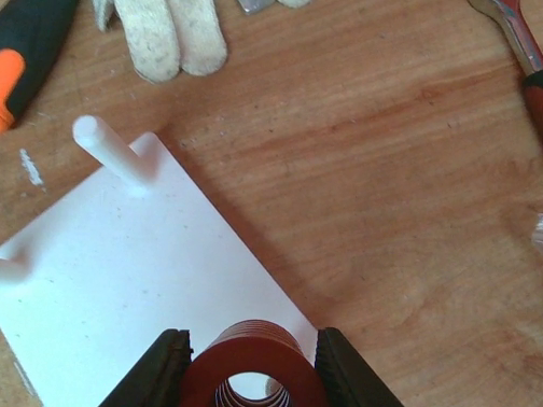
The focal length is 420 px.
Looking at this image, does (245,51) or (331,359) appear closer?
(331,359)

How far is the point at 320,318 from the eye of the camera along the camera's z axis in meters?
0.205

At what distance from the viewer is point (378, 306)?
0.204 meters

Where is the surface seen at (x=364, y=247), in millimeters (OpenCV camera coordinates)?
(47, 22, 213)

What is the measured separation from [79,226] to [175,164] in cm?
5.9

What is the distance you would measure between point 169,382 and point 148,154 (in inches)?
6.44

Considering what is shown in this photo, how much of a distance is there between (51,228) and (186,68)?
0.382 feet

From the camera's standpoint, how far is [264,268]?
7.81 inches

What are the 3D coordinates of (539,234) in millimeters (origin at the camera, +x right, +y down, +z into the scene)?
(118, 14, 190)

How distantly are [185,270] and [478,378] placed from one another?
0.472ft

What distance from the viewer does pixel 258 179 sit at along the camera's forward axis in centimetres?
22.6

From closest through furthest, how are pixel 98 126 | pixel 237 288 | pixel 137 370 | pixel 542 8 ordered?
pixel 137 370, pixel 98 126, pixel 237 288, pixel 542 8

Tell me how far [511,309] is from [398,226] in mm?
63

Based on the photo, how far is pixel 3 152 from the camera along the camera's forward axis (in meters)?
0.241

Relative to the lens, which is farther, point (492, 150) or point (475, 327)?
point (492, 150)

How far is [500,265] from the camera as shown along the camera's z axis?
0.677ft

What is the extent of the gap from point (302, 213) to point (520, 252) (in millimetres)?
107

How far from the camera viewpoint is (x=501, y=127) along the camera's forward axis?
225 millimetres

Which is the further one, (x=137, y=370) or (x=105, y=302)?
(x=105, y=302)

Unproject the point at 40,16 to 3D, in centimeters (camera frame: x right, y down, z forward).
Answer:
(-13.3, -10.8, 23.3)

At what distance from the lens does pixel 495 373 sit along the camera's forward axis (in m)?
0.194

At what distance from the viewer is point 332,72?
0.241 m

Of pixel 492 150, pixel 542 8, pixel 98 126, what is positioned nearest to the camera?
pixel 98 126
